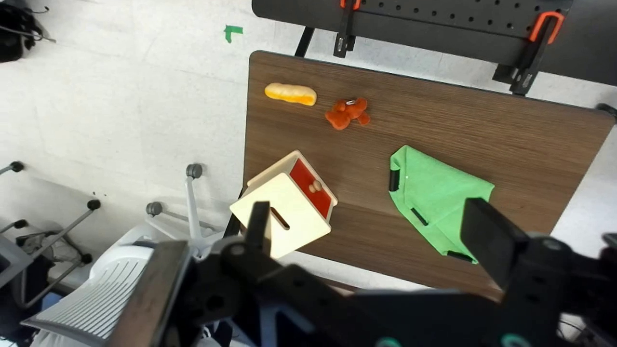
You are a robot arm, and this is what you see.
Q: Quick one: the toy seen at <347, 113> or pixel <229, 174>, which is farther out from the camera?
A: Pixel <229, 174>
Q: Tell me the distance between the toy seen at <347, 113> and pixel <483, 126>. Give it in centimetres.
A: 24.0 cm
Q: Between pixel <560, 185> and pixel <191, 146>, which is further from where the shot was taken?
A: Pixel <191, 146>
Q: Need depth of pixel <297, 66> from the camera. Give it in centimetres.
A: 66.6 cm
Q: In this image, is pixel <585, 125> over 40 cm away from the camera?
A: Yes
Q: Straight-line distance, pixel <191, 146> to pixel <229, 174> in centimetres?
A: 22.8 cm
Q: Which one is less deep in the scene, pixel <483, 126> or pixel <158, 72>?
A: Pixel <483, 126>
